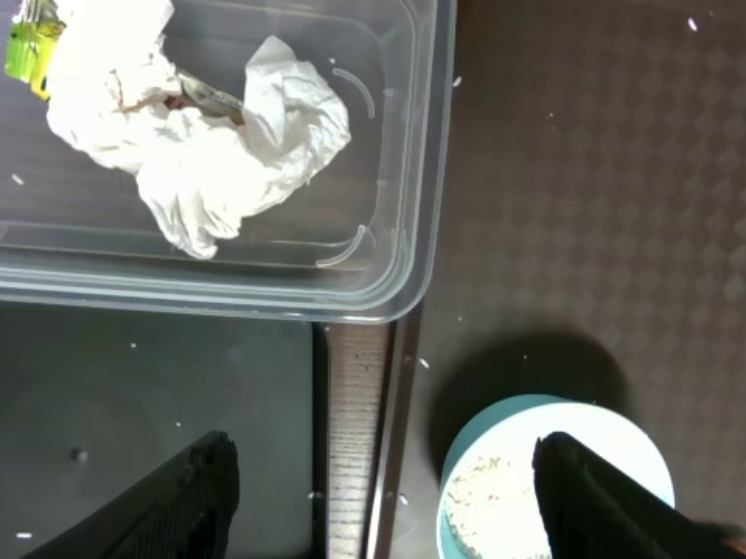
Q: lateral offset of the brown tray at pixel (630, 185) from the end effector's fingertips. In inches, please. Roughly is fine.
5in to the right
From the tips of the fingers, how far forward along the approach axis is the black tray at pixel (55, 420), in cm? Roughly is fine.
13cm
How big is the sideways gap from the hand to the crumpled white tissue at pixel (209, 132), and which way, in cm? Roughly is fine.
7cm to the left
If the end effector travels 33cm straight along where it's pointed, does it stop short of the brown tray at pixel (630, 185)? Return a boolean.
false
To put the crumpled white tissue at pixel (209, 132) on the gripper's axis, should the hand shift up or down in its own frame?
up
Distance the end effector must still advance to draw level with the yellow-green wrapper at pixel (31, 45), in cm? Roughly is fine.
17cm
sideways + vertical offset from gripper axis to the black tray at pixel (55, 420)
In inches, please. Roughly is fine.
7in to the left, then 4in down
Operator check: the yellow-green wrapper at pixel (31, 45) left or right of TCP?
left
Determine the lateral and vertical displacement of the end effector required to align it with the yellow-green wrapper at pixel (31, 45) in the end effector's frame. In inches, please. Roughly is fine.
6in to the left, then 3in up
